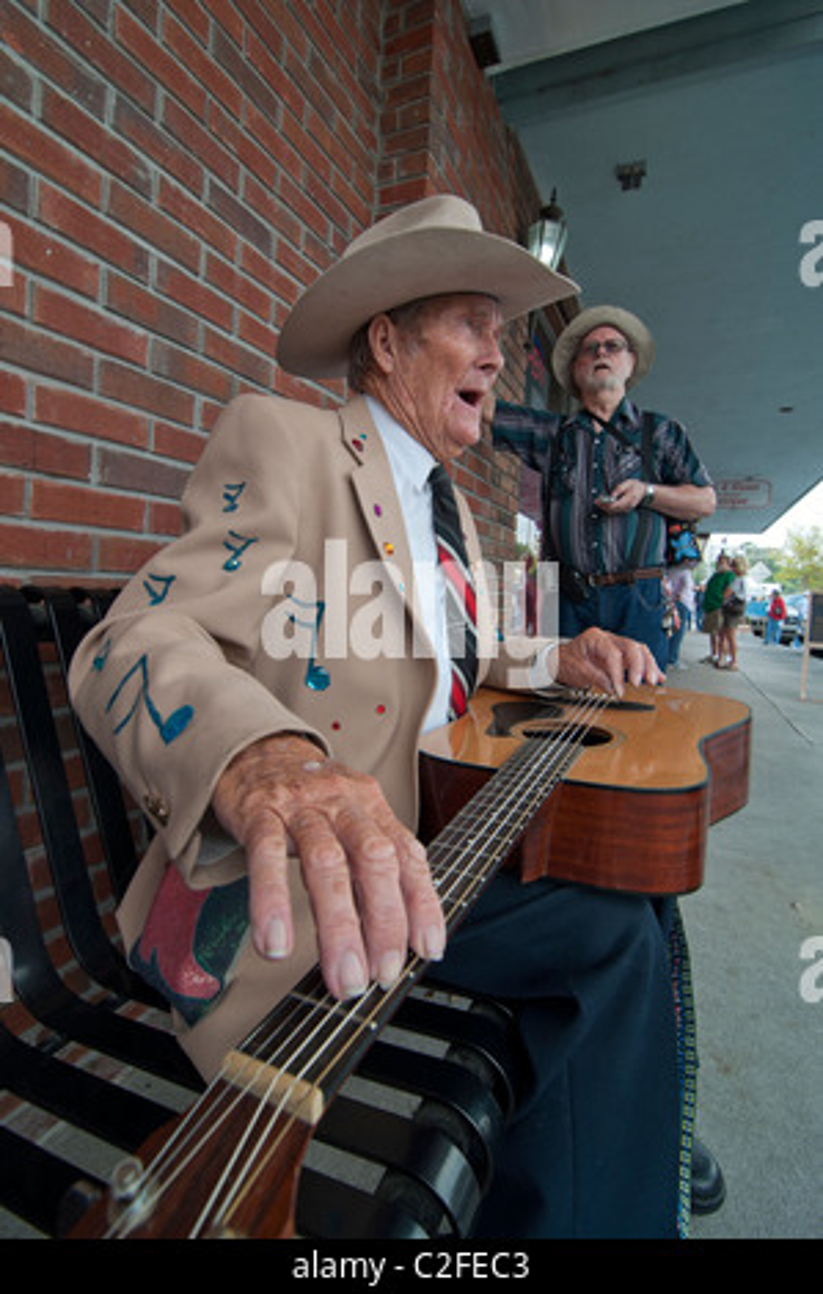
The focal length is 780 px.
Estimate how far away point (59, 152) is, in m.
0.942
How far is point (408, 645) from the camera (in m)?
0.922
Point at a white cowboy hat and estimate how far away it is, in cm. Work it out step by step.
Pixel: (408, 276)
Endpoints: (282, 331), (518, 246)
Size in the image = √((518 - 282)² + (331 - 246)²) = 251 px
Real size ≈ 34.0 cm
Distance from the camera = focal length × real size / size in the image = 780 × 34.0 / 251 = 105.7 cm
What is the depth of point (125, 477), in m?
1.085
